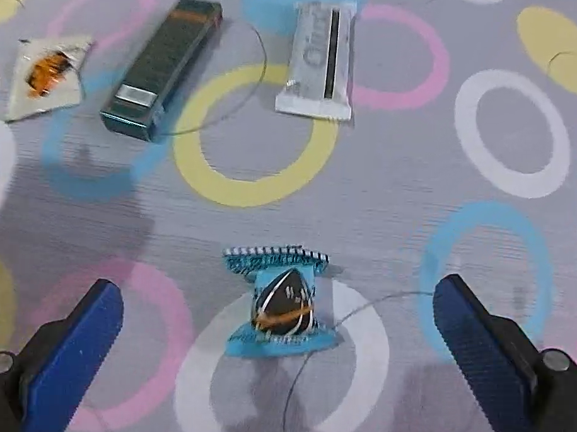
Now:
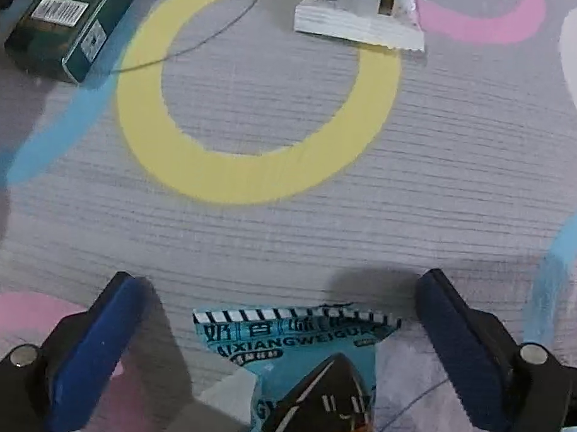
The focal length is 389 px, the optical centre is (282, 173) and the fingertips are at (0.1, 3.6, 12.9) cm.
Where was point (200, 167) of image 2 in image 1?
[223, 187]
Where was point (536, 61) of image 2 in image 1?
[433, 115]
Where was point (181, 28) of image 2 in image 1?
[210, 108]
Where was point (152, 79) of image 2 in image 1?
[194, 139]
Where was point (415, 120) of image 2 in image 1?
[344, 159]
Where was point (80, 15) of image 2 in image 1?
[151, 100]
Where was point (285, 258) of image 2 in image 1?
[271, 233]
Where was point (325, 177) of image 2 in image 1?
[293, 191]
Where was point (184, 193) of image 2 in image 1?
[215, 201]
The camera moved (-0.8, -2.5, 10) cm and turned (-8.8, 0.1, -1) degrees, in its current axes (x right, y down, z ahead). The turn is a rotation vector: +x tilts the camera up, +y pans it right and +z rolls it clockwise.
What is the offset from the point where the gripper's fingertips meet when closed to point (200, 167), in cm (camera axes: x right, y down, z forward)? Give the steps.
Same point in image 1: (223, 187)
Lens distortion: small
With the camera's turn undone = (223, 187) rotated by (8.8, -0.1, 1) degrees = (222, 126)
Shift in y = 126 - 167 = -41 px
Pixels from centre = 126 - 173 = -47 px
Depth = (focal length × move down - pixels from centre × move ahead) / shift = (389 × (-2.5) - (-47) × 10) / (-41) = (-972.5 - (-470)) / (-41) = -502.5 / (-41) = 12.3 cm
Right of the camera = (x - centre x) × depth / focal length = (200 - 282) × 12.3 / 389 = -2.6 cm
Down from the camera = (y - centre y) × depth / focal length = (167 - 173) × 12.3 / 389 = -0.2 cm
From the fingertips = (right, down, depth) - fingertips = (-2.6, -0.2, 12.3) - (0.1, 3.6, 12.9) = (-2.7, -3.8, -0.6) cm
Would closing now pinch that exact spot? no
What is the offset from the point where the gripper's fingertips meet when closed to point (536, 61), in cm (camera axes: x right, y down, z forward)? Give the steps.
Same point in image 1: (433, 115)
Lens distortion: too large to triangulate
Estimated depth ≈ 13.7 cm
Right of the camera ≈ 11.0 cm
Down from the camera ≈ -4.9 cm
From the fingertips = (right, down, depth) - fingertips = (11.0, -4.9, 13.7) - (0.1, 3.6, 12.9) = (10.9, -8.5, 0.8) cm
Would closing now pinch that exact spot? no
